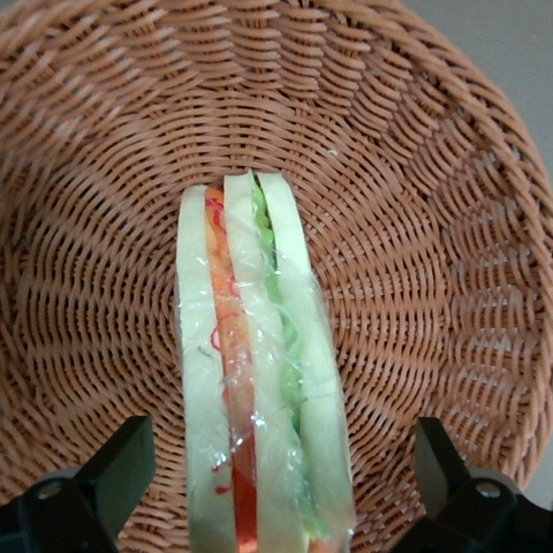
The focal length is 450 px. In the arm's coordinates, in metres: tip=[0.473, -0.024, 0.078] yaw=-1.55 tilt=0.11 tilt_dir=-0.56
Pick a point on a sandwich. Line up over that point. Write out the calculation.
Sandwich: pixel (258, 368)
Spot straight below the gripper: (287, 425)
Error right in the image ≈ -0.008 m
Error up in the image ≈ 0.028 m
Image right, in the arm's axes = (cos(yaw), sin(yaw)) = (cos(-1.55), sin(-1.55)) = (0.021, -1.000)
Image up, in the arm's axes = (-sin(yaw), cos(yaw)) = (1.000, 0.021)
Move = error right · image right + error up · image up = -0.008 · (0.021, -1.000) + 0.028 · (1.000, 0.021) = (0.028, 0.009) m
Target = tip + move = (0.473, -0.024) + (0.028, 0.009) = (0.501, -0.015) m
Distance to move = √(0.028² + 0.009²) = 0.029 m
Lined up to begin with (within 0.02 m)? 0.029 ≥ 0.02, so no
